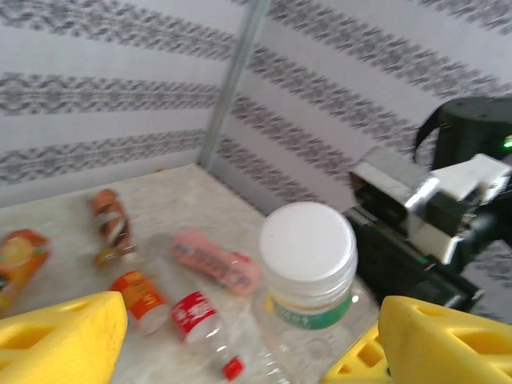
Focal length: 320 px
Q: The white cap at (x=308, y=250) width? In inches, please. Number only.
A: 1.4
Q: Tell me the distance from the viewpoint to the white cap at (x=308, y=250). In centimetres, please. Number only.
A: 12.2
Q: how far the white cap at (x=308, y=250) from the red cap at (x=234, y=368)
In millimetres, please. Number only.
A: 378
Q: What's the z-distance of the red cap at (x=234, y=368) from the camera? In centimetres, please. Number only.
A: 42.8
